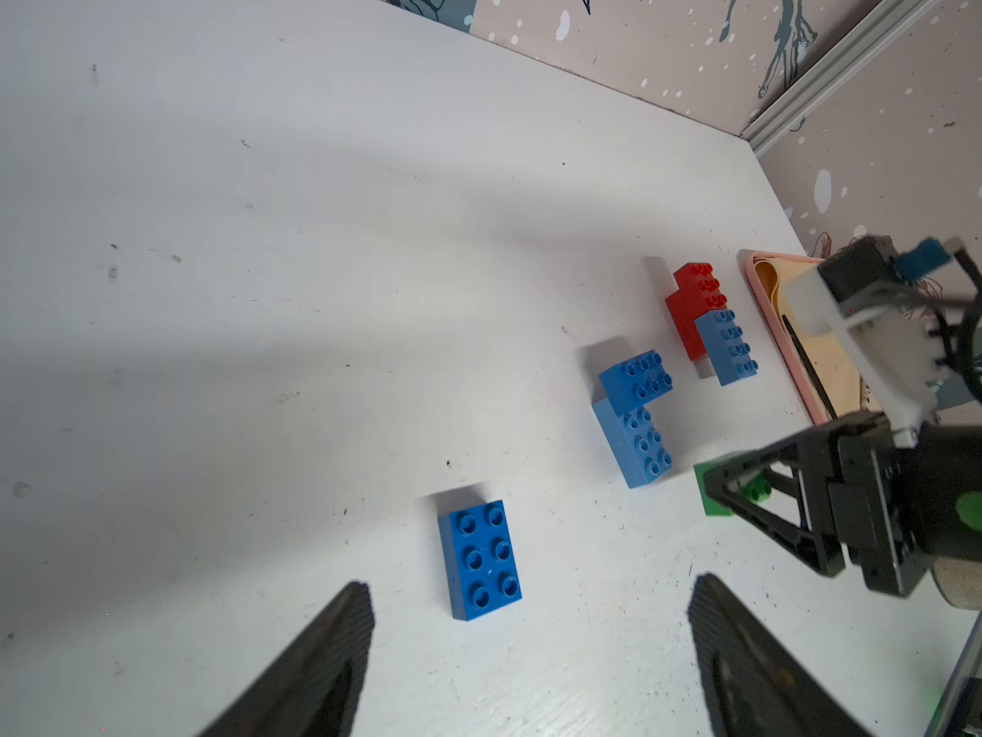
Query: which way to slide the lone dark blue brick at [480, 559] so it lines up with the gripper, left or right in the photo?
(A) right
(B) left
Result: (A) right
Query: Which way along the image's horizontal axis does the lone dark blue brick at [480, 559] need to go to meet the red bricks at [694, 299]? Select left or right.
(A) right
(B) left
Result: (A) right
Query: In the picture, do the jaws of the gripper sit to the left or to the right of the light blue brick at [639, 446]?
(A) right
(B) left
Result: (B) left
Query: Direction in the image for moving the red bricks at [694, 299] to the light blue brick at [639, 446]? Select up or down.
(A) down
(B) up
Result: (A) down
